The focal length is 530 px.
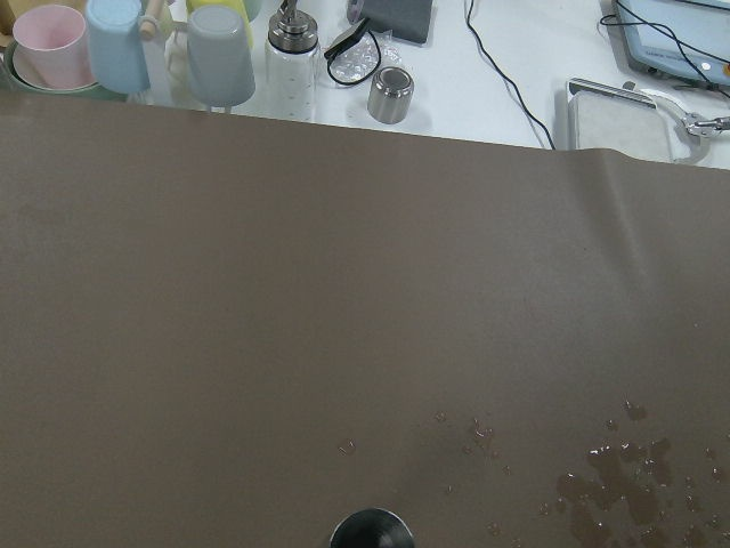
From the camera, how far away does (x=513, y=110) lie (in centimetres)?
78.4

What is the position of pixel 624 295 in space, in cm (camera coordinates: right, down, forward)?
(25.4, 1.8, 52.0)

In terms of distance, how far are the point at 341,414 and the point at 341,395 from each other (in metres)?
0.016

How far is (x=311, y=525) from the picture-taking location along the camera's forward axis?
378 mm

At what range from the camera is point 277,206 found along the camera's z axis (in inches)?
19.98

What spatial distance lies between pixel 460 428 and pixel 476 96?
53.5cm

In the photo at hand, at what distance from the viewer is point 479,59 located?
0.830 m

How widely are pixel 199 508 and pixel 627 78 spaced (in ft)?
2.899

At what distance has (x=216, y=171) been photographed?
515 millimetres

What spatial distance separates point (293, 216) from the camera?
0.505 m

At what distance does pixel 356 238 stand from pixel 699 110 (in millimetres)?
677

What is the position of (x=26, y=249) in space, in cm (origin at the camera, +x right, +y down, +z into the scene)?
(-28.6, -2.3, 44.6)

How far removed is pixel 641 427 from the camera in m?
0.455

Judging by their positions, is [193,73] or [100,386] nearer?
[100,386]

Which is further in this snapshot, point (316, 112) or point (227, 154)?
point (316, 112)

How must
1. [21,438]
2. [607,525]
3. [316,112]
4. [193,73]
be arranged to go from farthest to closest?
[316,112]
[193,73]
[607,525]
[21,438]

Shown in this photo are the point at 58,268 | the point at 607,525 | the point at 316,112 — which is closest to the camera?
the point at 607,525

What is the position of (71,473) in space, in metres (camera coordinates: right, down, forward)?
(-0.206, 0.137, 0.370)

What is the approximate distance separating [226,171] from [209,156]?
0.024 meters

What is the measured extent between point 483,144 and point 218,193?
11.46 inches

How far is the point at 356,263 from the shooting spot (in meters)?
0.490

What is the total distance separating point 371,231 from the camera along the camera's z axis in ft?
1.675

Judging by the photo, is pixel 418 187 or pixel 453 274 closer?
pixel 453 274
